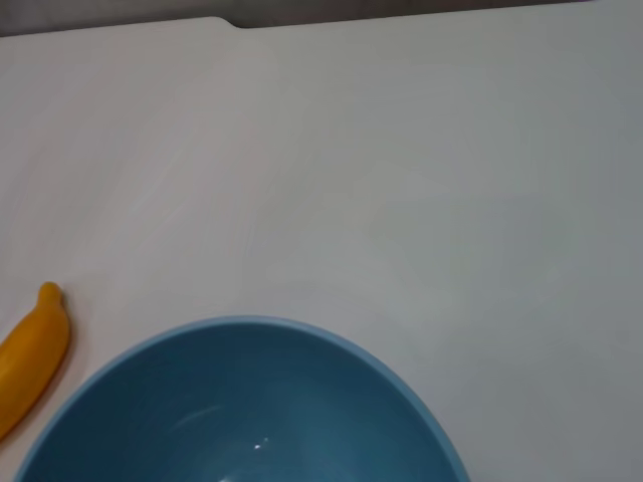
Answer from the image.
Checking: how far is the point at <473, 155> from my camera right now (mm)?
Answer: 384
What's the range from the camera to the point at <100, 17> (mm)?
Answer: 635
What's the camera's distance to the point at <557, 103> (mm)?
Answer: 391
Which one is closer to the lens, the point at <614, 368> or the point at <58, 348>, in this image?
Answer: point at <614, 368>
Could you tell me how far apart the point at <557, 103> and the point at <614, 368> really are (mm)?
Answer: 181
Estimate the distance between the camera and the point at <44, 409>. Use mm.
Answer: 360
For the log: distance between the point at <44, 409> and the point at <58, 348> (mm)?
Answer: 35
depth of the point at <510, 233>
Use mm.
Answer: 342
